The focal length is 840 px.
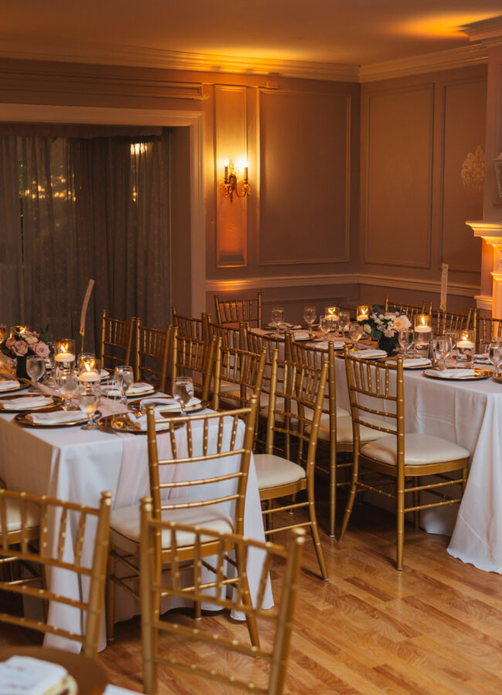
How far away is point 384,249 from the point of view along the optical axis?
8453mm

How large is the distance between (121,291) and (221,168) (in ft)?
5.88

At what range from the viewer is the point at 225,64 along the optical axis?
772cm

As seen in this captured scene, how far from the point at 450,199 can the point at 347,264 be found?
1505 mm

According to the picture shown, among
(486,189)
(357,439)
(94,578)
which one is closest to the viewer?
(94,578)

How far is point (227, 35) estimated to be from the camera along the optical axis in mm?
6746

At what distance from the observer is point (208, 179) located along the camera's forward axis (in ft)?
25.8

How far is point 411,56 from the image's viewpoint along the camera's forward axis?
25.2 feet

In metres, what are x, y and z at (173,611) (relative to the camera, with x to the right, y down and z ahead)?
(-0.32, 1.09, 3.49)

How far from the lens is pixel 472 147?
7266mm

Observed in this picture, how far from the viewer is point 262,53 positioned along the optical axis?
755 centimetres

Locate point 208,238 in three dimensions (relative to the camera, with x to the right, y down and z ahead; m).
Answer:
(-0.40, -1.03, 7.93)

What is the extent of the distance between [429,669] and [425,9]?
178 inches

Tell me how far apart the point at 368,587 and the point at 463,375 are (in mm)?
1198

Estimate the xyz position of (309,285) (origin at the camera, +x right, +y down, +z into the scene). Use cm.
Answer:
(59, -63, 855)

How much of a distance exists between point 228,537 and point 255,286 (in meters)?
6.66

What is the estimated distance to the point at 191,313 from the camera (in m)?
7.88

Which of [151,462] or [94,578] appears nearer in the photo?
[94,578]

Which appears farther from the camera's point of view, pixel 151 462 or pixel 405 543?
pixel 405 543

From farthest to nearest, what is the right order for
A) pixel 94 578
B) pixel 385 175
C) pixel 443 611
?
pixel 385 175
pixel 443 611
pixel 94 578

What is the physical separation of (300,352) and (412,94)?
3.93 m

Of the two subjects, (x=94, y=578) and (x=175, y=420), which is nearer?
(x=94, y=578)

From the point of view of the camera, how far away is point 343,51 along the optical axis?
24.6 ft
